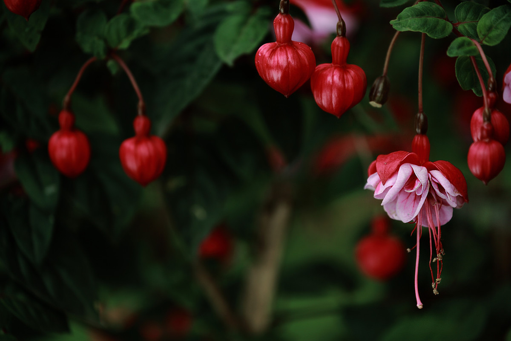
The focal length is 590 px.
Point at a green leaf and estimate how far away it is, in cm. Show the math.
Position in the image: (185, 67)
Edge pixels: (156, 134), (217, 6)
Apparent span = √((217 − 156)² + (134 − 6)²) = 142 px
Actual span ≈ 8.1 cm
Depth = focal length × actual span ÷ apparent span = 590 × 8.1 ÷ 142 = 33.7 cm
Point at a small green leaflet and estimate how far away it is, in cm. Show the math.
Position in the image: (240, 33)
Edge pixels: (216, 53), (269, 10)
Apparent span = √((269 − 216)² + (53 − 10)²) = 68 px
Actual span ≈ 3.7 cm
Depth = focal length × actual span ÷ apparent span = 590 × 3.7 ÷ 68 = 32.1 cm
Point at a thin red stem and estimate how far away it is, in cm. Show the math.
Position in the image: (420, 73)
Edge pixels: (419, 113), (422, 33)
Apparent span = √((422 − 419)² + (113 − 33)²) = 80 px
Actual span ≈ 3.5 cm
Depth = focal length × actual span ÷ apparent span = 590 × 3.5 ÷ 80 = 25.8 cm
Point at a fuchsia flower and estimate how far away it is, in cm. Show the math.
Position in the image: (419, 195)
Edge pixels: (403, 151), (436, 293)
Apparent span = √((436 − 403)² + (293 − 151)²) = 146 px
Actual span ≈ 6.6 cm
Depth = focal length × actual span ÷ apparent span = 590 × 6.6 ÷ 146 = 26.7 cm
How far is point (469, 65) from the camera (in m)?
0.26
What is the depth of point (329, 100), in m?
0.27
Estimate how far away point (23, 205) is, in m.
0.35
